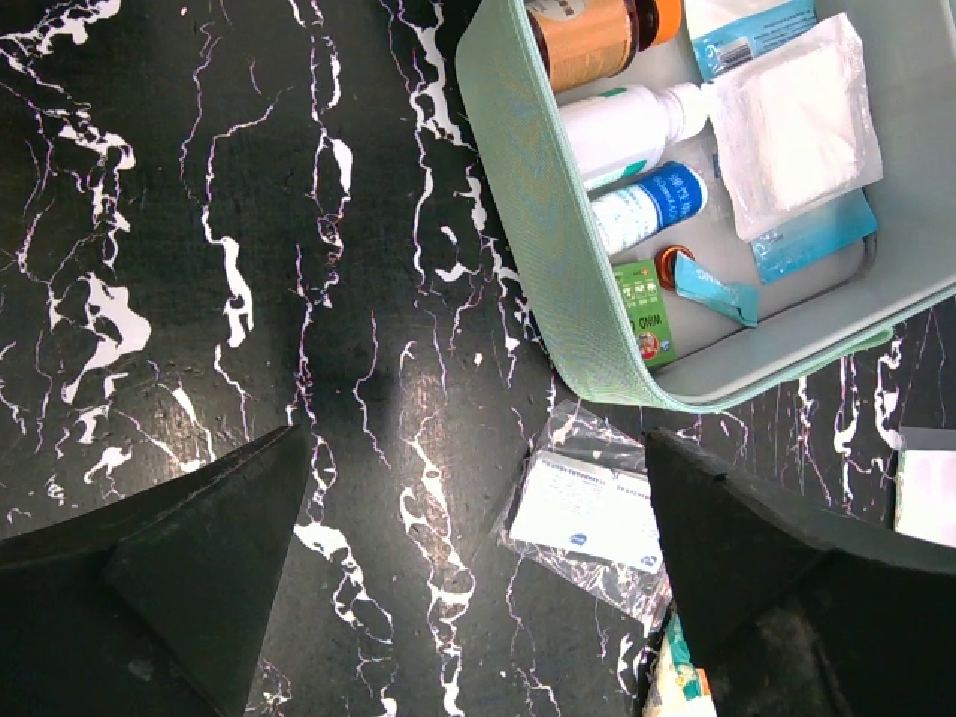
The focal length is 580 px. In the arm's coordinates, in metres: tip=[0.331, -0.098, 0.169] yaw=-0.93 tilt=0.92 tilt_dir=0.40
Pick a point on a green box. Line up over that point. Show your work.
Green box: pixel (638, 284)
Where the gripper would land: (381, 406)
Offset right in the picture ≈ 0.133 m
Offset up in the picture ≈ 0.067 m
Picture right, in the arm's axes = (cos(yaw), sin(yaw)) = (cos(-0.93), sin(-0.93)) = (0.598, -0.802)
Picture up, in the arm's axes = (-sin(yaw), cos(yaw)) = (0.802, 0.598)
Move = offset right × picture right + offset up × picture up = 0.133 × (0.598, -0.802) + 0.067 × (0.802, 0.598) = (0.133, -0.067) m
New position = tip + move = (0.331, -0.098) + (0.133, -0.067) = (0.464, -0.165) m
Length of the move = √(0.133² + (-0.067)²) = 0.149 m
Lined up before the move (within 0.02 m)? 0.149 ≥ 0.02, so no
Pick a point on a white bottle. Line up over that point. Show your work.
White bottle: pixel (619, 130)
Where the gripper would land: (381, 406)
Offset right in the picture ≈ 0.106 m
Offset up in the picture ≈ 0.137 m
Picture right, in the arm's axes = (cos(yaw), sin(yaw)) = (cos(-0.93), sin(-0.93)) = (0.598, -0.802)
Picture up, in the arm's axes = (-sin(yaw), cos(yaw)) = (0.802, 0.598)
Move = offset right × picture right + offset up × picture up = 0.106 × (0.598, -0.802) + 0.137 × (0.802, 0.598) = (0.173, -0.003) m
New position = tip + move = (0.331, -0.098) + (0.173, -0.003) = (0.504, -0.101) m
Length of the move = √(0.173² + (-0.003)²) = 0.173 m
Lined up before the move (within 0.02 m)? 0.173 ≥ 0.02, so no
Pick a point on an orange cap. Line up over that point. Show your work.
Orange cap: pixel (668, 30)
Where the gripper would land: (381, 406)
Offset right in the picture ≈ 0.141 m
Offset up in the picture ≈ 0.199 m
Picture right, in the arm's axes = (cos(yaw), sin(yaw)) = (cos(-0.93), sin(-0.93)) = (0.598, -0.802)
Picture up, in the arm's axes = (-sin(yaw), cos(yaw)) = (0.802, 0.598)
Move = offset right × picture right + offset up × picture up = 0.141 × (0.598, -0.802) + 0.199 × (0.802, 0.598) = (0.244, 0.006) m
New position = tip + move = (0.331, -0.098) + (0.244, 0.006) = (0.575, -0.092) m
Length of the move = √(0.244² + 0.006²) = 0.244 m
Lined up before the move (within 0.02 m)? 0.244 ≥ 0.02, so no
